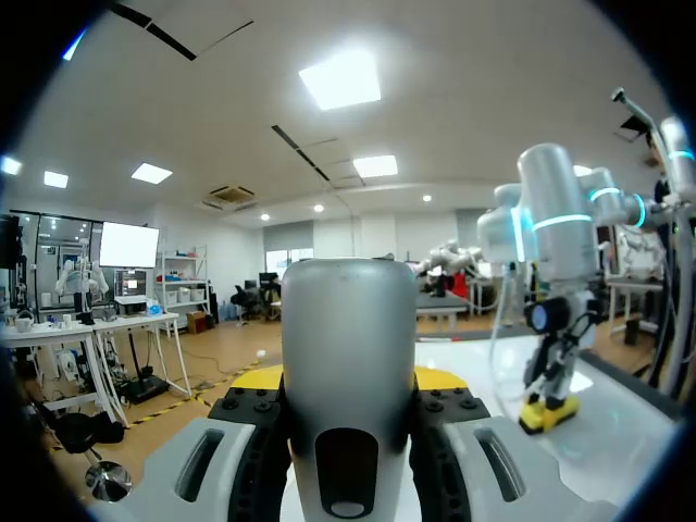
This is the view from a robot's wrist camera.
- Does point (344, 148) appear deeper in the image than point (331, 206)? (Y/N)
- N.
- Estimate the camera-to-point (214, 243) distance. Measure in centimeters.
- About 459 cm.
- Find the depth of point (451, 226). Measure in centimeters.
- About 470 cm.
